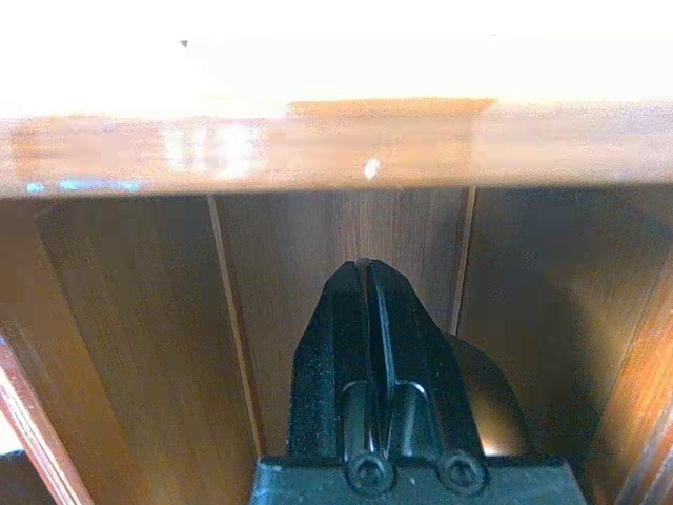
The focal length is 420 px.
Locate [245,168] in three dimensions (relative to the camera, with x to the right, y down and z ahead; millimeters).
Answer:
(-13, -12, 62)

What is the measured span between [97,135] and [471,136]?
0.06m

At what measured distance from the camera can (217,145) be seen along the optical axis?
0.197 feet

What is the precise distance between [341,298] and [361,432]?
0.03m

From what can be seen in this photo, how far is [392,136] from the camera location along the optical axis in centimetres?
7.4

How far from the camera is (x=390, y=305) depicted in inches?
3.12

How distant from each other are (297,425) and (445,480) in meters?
0.02

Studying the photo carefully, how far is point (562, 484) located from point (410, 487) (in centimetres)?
2.4

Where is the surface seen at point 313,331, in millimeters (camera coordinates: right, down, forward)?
(-3, 15, 76)

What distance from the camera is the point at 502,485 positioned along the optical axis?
59 mm

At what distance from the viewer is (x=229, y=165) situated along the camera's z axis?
0.06m

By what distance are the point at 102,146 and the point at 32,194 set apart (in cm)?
1.6

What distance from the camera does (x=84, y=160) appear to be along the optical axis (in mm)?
60

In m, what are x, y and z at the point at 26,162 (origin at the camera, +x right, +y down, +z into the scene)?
(-0.045, -0.013, 0.061)

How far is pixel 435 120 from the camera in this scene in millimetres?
74

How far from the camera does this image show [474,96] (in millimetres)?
73

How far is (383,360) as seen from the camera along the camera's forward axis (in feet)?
0.23
